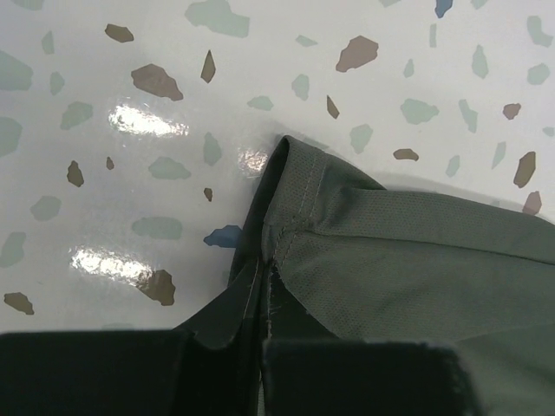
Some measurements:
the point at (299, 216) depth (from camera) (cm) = 16.1
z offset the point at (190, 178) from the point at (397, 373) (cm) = 11.7
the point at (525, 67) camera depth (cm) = 17.4
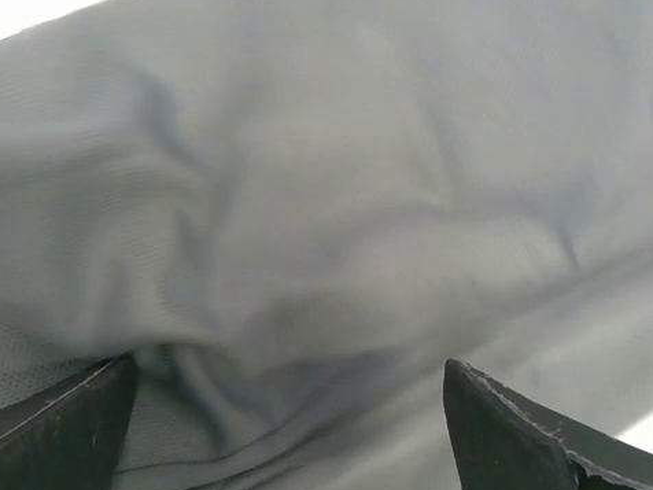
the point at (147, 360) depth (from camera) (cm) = 14.7
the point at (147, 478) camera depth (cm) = 14.5
